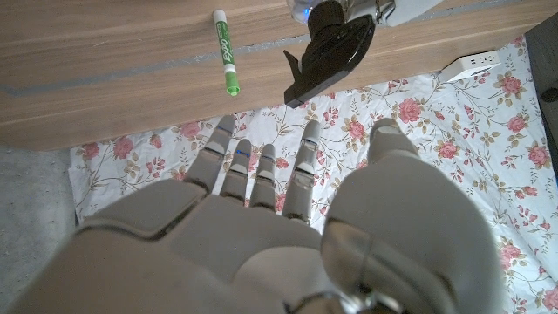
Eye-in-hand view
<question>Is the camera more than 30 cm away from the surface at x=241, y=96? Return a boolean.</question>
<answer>True</answer>
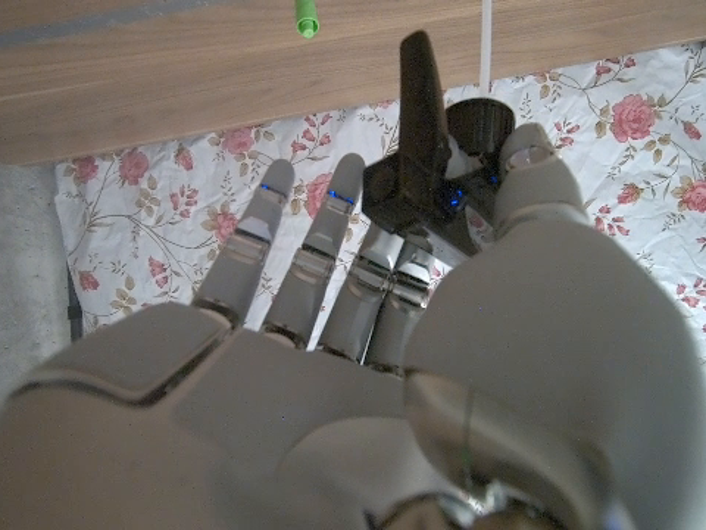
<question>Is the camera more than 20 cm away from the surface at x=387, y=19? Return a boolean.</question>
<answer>True</answer>
